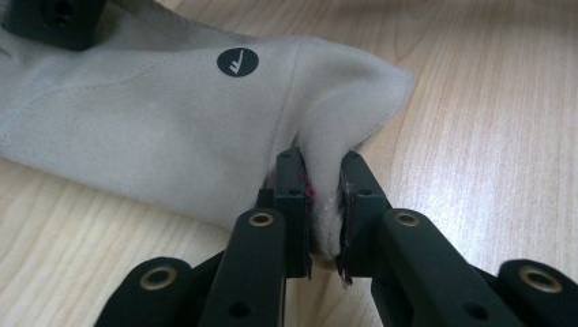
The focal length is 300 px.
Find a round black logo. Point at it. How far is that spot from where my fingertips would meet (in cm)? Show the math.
Where the fingertips would meet: at (315, 180), depth ~ 11.2 cm
Round black logo: at (237, 61), depth ~ 12.7 cm
Forward = object depth - fingertip depth = 12.7 - 11.2 = 1.5 cm
Right of the fingertips ~ -3.2 cm
Down from the fingertips ~ -5.0 cm
Distance = sqrt(forward**2 + right**2 + down**2) = sqrt(1.5**2 + (-3.2)**2 + (-5.0)**2) = 6.1 cm
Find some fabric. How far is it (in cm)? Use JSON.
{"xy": [161, 127], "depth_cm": 11.6}
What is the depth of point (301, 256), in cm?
8.0
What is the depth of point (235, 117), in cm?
11.7
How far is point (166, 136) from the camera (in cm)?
11.4
